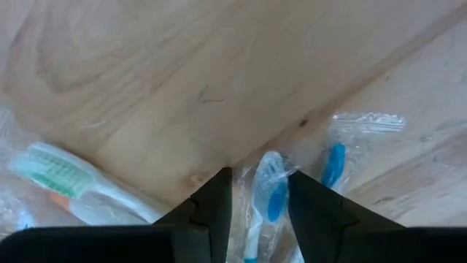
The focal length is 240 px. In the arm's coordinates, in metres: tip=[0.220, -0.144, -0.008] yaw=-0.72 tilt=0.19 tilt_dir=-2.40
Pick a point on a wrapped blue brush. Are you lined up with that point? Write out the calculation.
Wrapped blue brush: pixel (271, 193)
Going straight down, the gripper lands at: (257, 175)
Offset right in the picture ~ 0.007 m
Offset up in the picture ~ -0.005 m
Picture right, in the arm's axes = (cos(yaw), sin(yaw)) = (cos(-0.72), sin(-0.72)) = (0.752, -0.659)
Picture up, in the arm's axes = (-sin(yaw), cos(yaw)) = (0.659, 0.752)
Move = offset right * picture right + offset up * picture up = 0.007 * (0.752, -0.659) + (-0.005) * (0.659, 0.752) = (0.002, -0.008) m
Goal = tip + move = (0.220, -0.144) + (0.002, -0.008) = (0.222, -0.152) m
Length of the move = sqrt(0.002**2 + (-0.008)**2) = 0.008 m
Lined up (within 0.02 m)? 0.008 < 0.02, so yes
